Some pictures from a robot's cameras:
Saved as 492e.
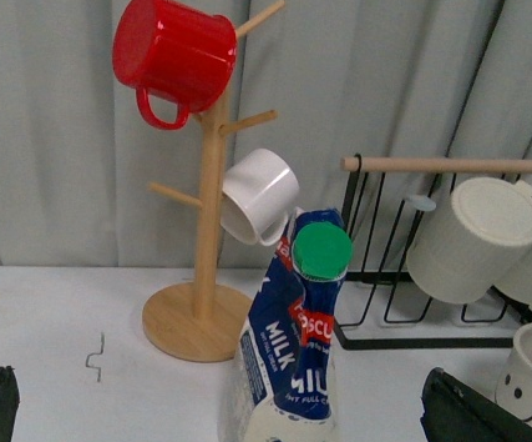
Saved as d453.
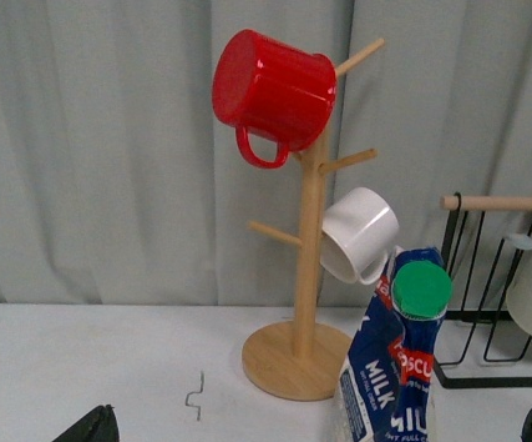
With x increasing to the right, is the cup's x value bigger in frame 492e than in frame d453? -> No.
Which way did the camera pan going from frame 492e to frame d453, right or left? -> Left.
